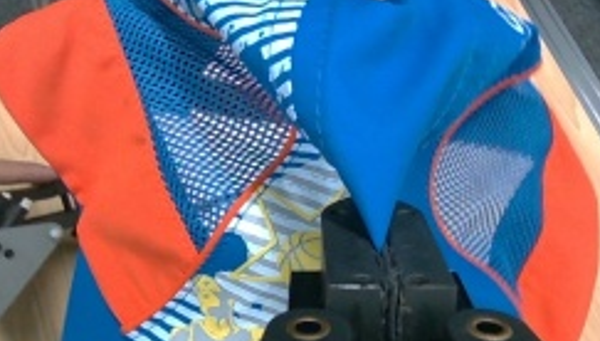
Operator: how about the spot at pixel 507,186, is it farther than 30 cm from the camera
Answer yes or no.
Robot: no
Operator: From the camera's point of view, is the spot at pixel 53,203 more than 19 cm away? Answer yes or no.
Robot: yes
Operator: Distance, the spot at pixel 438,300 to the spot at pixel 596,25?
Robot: approximately 153.1 cm
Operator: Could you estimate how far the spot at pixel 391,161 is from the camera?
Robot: approximately 9.9 cm
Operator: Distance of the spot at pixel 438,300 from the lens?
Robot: approximately 7.8 cm
